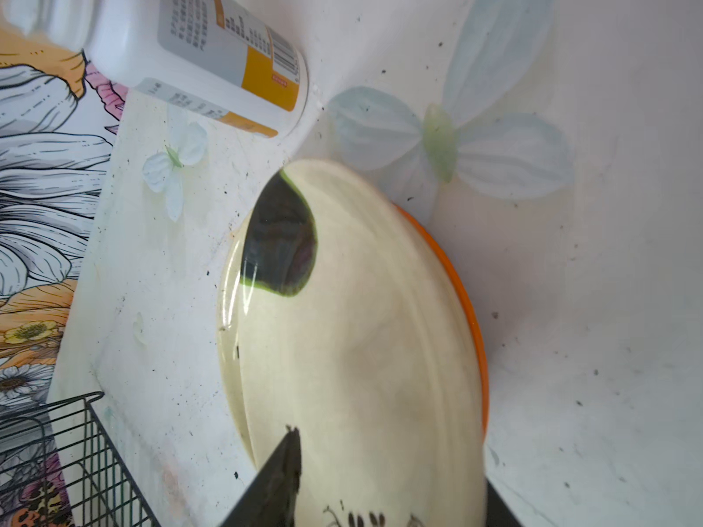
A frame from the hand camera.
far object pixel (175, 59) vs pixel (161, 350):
pixel (161, 350)
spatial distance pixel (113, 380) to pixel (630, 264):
0.533 metres
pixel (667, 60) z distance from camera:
0.086 metres
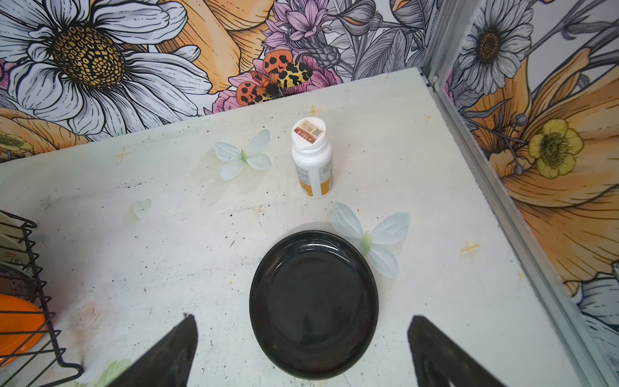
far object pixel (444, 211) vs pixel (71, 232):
pixel (71, 232)
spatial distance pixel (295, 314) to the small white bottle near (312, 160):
0.174 metres
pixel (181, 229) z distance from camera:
0.335 metres
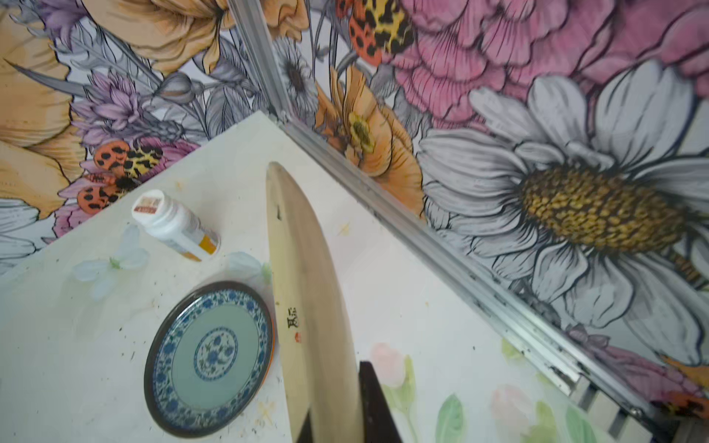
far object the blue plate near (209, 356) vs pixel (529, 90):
the blue plate near (209, 356)
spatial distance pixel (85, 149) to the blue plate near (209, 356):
0.357 metres
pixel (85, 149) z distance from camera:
0.375 metres
